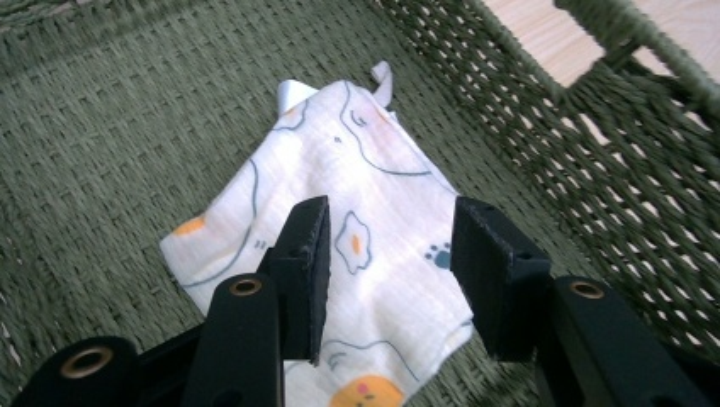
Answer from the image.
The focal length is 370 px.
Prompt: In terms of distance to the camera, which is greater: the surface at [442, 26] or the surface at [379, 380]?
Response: The surface at [442, 26]

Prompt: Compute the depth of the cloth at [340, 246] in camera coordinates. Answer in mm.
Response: 187 millimetres

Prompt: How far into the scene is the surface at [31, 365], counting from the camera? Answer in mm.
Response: 171 millimetres

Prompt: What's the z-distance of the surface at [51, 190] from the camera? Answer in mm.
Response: 203 millimetres

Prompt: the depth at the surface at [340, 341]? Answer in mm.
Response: 178 millimetres

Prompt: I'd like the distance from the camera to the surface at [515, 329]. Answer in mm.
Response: 75 millimetres

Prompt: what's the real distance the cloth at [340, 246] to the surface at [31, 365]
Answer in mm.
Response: 154 millimetres

